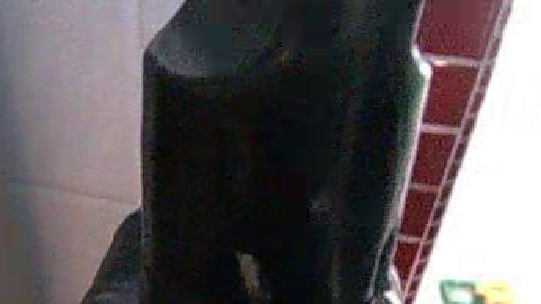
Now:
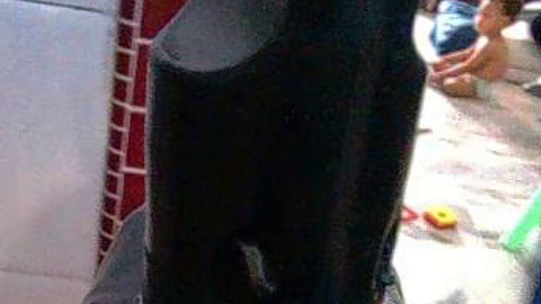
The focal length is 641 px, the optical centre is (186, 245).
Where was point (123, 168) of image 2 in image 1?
hidden
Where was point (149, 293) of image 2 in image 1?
on the gripper
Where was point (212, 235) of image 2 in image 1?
on the gripper
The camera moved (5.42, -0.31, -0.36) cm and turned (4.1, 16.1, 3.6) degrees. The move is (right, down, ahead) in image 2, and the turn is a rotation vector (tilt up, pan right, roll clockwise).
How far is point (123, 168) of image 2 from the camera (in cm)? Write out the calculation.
In image 1: hidden, so can't triangulate
Depth ≈ 48.4 cm
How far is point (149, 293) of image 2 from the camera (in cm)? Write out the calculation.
In image 1: it moves with the camera, so can't triangulate
Depth ≈ 6.5 cm
